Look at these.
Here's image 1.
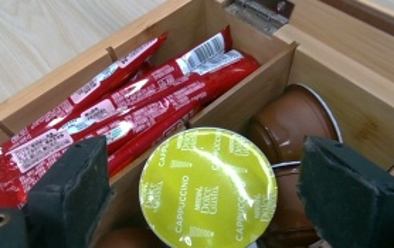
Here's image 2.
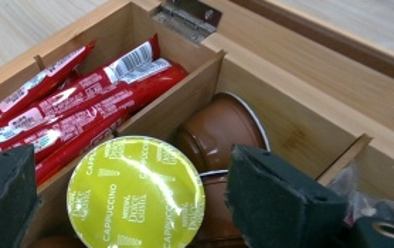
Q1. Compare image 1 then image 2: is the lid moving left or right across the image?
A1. Left

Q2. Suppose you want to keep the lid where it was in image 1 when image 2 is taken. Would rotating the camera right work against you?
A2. Yes

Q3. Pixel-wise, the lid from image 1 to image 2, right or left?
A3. Left

